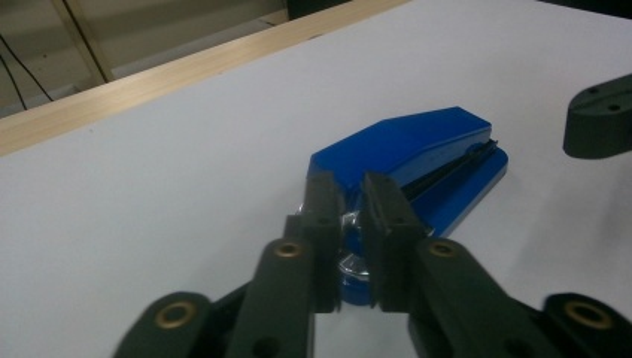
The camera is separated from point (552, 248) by 15.9 centimeters.
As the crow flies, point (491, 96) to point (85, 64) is 131.6 centimeters.
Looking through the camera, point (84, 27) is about 106.4 centimeters away.
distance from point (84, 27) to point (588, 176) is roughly 137.2 centimeters
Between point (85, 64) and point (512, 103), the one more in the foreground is point (512, 103).
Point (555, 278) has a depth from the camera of 14.8 centimeters.
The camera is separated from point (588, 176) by 19.3 centimeters.
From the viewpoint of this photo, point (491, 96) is 25.6 centimeters away.
